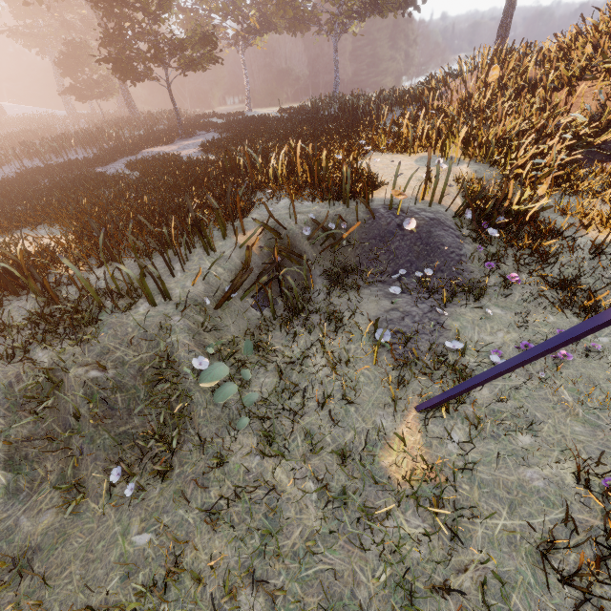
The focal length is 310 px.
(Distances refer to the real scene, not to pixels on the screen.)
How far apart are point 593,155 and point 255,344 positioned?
1404 cm

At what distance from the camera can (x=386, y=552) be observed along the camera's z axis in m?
3.12

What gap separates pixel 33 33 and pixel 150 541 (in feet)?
200

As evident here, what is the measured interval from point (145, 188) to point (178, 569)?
38.3 ft

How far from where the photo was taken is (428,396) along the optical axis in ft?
14.5

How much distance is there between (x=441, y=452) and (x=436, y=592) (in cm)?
139

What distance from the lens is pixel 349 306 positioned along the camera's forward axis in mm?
6328

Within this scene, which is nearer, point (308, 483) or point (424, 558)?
point (424, 558)

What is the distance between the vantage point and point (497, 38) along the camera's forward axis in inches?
1075

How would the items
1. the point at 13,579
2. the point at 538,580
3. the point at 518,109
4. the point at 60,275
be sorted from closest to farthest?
the point at 538,580 → the point at 13,579 → the point at 60,275 → the point at 518,109

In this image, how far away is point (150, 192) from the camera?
10.4 metres

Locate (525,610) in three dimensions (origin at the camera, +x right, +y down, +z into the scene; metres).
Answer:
(1.94, 2.69, 2.69)

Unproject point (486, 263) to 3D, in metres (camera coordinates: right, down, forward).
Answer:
(3.65, -0.86, 6.16)

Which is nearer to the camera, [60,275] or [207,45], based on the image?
[60,275]

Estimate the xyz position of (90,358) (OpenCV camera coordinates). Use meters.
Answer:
(-3.07, 0.76, 4.36)

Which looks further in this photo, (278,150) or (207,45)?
(207,45)

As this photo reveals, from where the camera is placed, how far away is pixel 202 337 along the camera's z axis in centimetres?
495

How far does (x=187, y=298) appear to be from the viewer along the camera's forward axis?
5.54 m

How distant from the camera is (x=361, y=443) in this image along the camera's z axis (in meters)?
4.03

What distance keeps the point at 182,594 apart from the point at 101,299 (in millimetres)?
4700

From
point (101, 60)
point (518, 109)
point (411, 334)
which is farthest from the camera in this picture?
point (101, 60)

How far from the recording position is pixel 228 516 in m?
3.55

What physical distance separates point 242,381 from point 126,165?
48.5 ft
